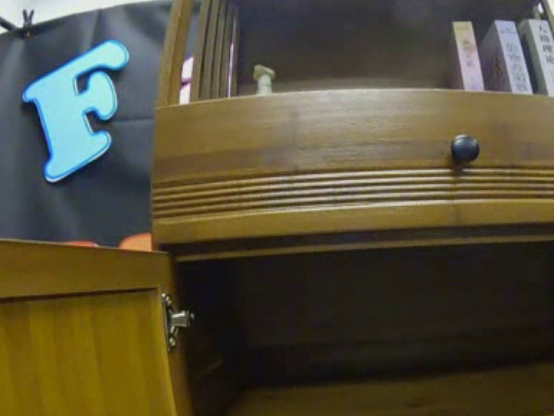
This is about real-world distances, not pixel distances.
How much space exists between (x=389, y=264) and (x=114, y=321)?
517mm

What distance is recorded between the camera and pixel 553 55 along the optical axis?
0.616 metres

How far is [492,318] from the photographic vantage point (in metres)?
0.690

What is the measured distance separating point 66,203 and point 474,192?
79.8cm

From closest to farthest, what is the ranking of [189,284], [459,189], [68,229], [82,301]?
[82,301]
[459,189]
[189,284]
[68,229]

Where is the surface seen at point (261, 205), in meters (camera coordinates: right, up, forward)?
(-0.014, 0.003, 0.393)

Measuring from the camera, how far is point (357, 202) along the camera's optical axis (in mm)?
386

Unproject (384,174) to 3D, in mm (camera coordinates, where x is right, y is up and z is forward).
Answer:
(91, 34, 390)

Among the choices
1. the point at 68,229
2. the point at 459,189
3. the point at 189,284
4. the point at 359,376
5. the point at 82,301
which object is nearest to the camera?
the point at 82,301

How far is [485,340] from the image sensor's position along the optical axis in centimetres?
68.1

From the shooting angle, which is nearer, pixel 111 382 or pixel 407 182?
pixel 111 382

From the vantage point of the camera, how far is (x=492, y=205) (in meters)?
0.372

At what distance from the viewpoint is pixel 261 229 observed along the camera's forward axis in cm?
38.8

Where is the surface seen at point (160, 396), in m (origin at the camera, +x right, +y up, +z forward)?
(-0.103, -0.168, 0.342)

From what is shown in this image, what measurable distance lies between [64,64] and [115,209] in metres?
0.453

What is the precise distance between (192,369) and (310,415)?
0.163 meters

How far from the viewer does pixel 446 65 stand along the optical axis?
80.7cm

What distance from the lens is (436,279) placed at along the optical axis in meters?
0.714

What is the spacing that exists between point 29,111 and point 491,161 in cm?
97.8

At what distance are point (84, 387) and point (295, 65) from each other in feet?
2.407

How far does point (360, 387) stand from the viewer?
1.948 feet

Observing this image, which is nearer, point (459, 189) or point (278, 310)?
point (459, 189)

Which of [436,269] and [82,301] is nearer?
[82,301]
